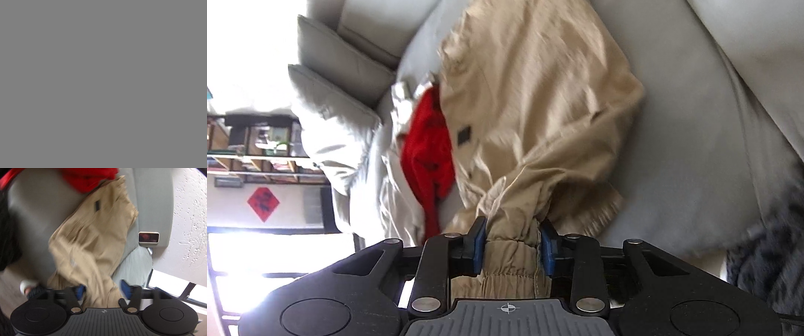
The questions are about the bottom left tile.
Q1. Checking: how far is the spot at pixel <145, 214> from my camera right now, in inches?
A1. About 21 in

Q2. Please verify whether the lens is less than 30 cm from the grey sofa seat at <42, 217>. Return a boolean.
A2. True

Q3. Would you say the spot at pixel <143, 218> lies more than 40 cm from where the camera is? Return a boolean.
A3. True

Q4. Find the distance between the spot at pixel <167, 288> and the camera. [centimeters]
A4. About 108 cm

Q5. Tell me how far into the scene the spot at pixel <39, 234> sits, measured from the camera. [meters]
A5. About 0.14 m

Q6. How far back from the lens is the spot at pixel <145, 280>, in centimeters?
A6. About 64 cm

